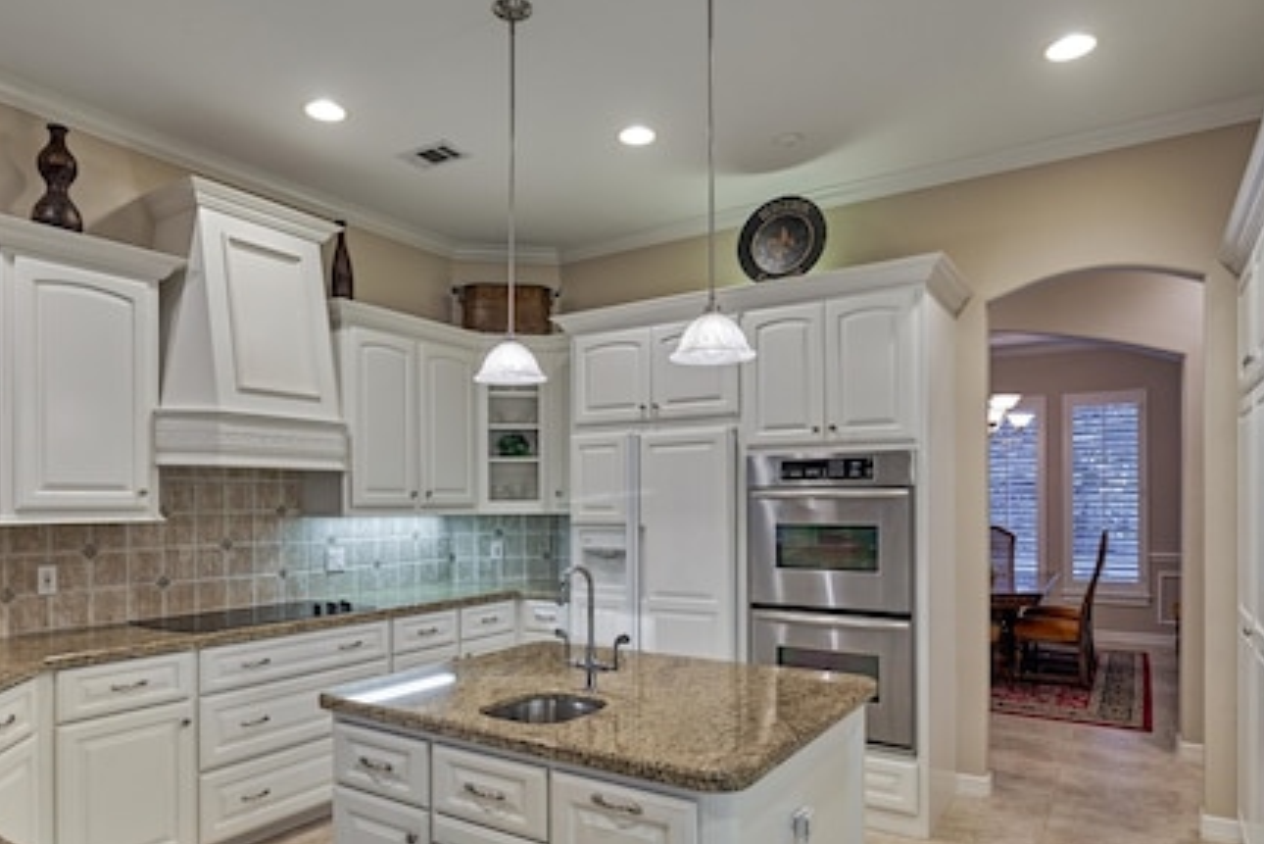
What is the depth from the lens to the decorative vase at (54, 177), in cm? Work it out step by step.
Opposite edges: (64, 125), (54, 227)
Actual span parallel to the image plane: about 37.5 cm
Span in pixels = sqrt((64 - 54)^2 + (227 - 125)^2) = 102 px
Focal length: about 860 px
Distance = focal length * actual span / span in pixels = 860 * 37.5 / 102 = 316.2 cm
